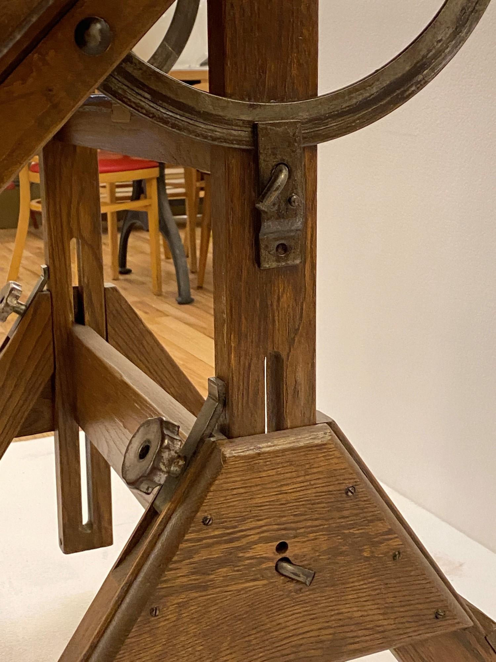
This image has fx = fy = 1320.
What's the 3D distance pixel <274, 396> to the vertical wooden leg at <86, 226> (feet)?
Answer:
1.9 ft
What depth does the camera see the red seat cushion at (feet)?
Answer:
12.5 ft
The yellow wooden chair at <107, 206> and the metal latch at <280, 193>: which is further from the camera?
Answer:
the yellow wooden chair
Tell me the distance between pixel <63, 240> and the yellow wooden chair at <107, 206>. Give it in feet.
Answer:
7.3 ft
